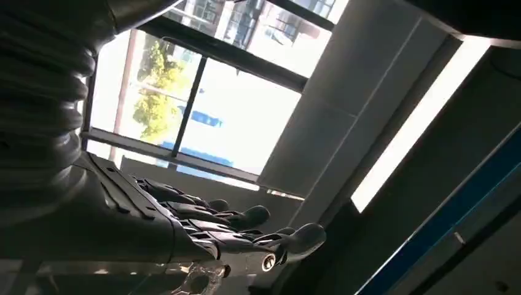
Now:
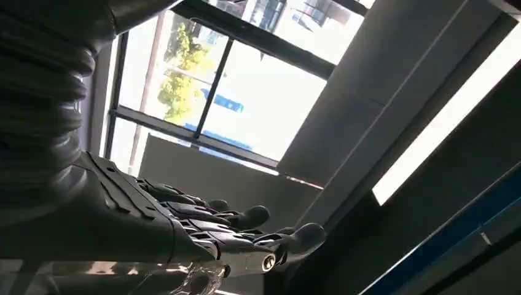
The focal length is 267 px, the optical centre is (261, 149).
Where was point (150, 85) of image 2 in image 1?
[124, 104]
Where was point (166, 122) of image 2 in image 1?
[142, 142]
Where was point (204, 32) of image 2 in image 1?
[178, 50]
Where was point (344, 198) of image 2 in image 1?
[325, 208]
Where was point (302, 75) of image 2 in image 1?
[277, 89]
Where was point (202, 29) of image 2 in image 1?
[176, 47]
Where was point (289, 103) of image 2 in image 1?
[266, 117]
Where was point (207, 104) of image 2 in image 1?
[184, 121]
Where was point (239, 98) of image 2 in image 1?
[217, 112]
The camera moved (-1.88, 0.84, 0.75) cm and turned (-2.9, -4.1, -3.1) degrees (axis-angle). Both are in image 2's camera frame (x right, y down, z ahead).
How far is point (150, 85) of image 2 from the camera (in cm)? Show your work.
In image 1: (124, 104)
Lens distortion: small
Without the rotation = (124, 104) rotated by (2.9, 4.1, 3.1) degrees = (149, 85)
Shift in x = 149 − 150 = -1 px, too small to triangulate
Depth by eye ≈ 311.3 cm
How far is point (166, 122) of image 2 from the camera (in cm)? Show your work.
In image 1: (142, 142)
Lens distortion: small
Without the rotation = (142, 142) rotated by (2.9, 4.1, 3.1) degrees = (165, 123)
Shift in x = 165 − 166 = -1 px, too small to triangulate
Depth by eye ≈ 335.1 cm
